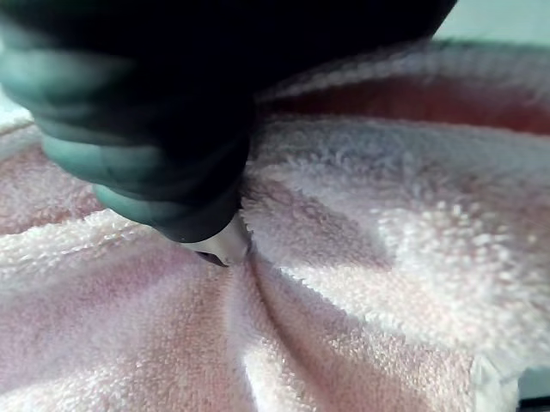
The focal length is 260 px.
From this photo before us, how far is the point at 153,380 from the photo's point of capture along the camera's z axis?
0.091 m

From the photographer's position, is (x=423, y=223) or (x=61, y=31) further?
(x=423, y=223)

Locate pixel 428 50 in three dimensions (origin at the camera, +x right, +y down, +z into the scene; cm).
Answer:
(4.0, -4.1, 6.5)

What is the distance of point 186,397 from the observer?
90 millimetres

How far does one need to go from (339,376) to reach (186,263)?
67 millimetres

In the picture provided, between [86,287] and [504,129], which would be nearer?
[504,129]

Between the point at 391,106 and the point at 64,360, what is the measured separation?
0.456ft

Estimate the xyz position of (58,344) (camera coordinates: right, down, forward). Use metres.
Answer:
(-0.077, 0.047, 0.093)

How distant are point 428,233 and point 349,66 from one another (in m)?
0.056

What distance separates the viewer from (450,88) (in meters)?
0.069

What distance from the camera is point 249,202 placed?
0.078m

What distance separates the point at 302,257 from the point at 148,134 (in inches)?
2.21

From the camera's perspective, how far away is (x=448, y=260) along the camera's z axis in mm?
83

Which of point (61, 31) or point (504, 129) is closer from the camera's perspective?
point (61, 31)

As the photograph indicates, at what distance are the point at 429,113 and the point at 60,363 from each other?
0.484ft

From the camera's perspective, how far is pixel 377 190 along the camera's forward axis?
0.268 feet

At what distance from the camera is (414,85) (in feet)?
0.232

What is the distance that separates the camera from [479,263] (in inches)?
3.18

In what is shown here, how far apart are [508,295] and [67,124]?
12.4 cm

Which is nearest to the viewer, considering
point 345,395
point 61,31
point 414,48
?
point 61,31

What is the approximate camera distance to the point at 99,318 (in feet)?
0.308

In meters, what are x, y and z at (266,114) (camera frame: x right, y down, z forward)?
(-0.001, -0.030, 0.079)

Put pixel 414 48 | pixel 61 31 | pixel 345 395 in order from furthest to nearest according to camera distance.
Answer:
pixel 345 395 → pixel 414 48 → pixel 61 31
